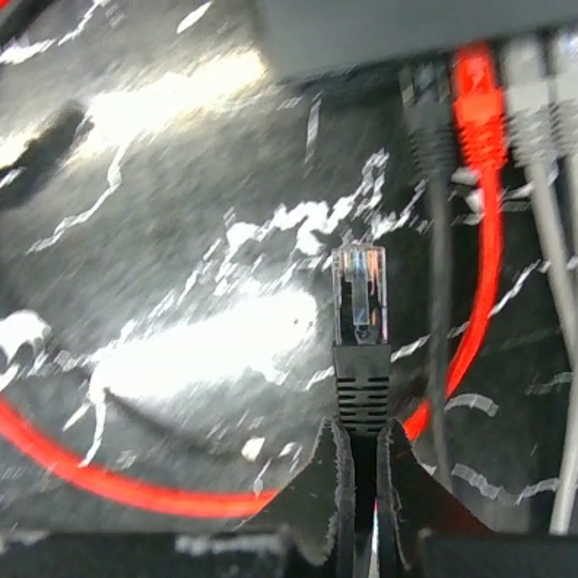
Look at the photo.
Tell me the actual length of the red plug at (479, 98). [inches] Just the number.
1.3
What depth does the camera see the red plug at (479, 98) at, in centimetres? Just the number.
16.7
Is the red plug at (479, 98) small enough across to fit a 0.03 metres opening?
yep
